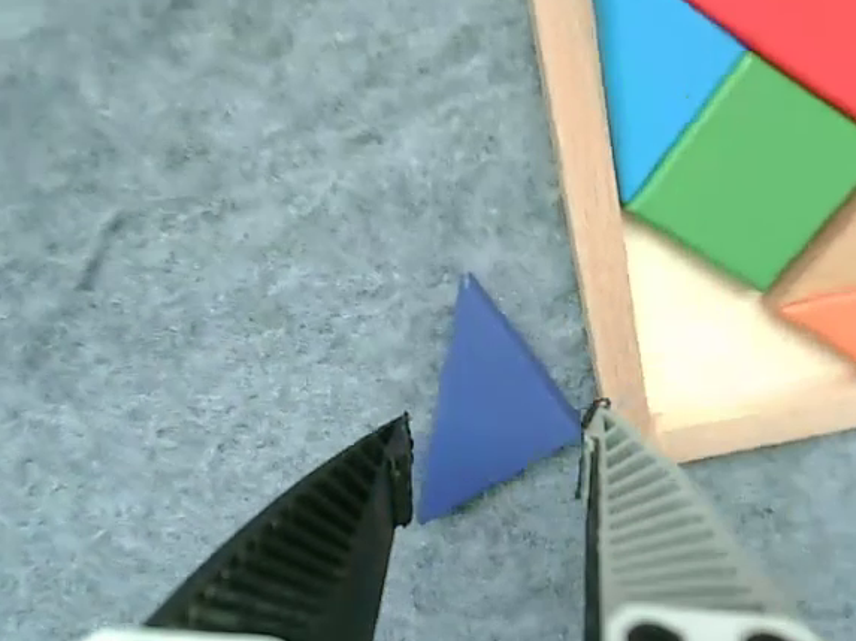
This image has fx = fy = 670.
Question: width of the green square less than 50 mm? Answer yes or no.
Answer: yes

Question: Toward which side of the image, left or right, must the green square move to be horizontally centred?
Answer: left

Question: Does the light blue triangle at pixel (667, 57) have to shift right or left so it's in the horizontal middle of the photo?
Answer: left

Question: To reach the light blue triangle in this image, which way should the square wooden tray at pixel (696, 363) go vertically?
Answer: up

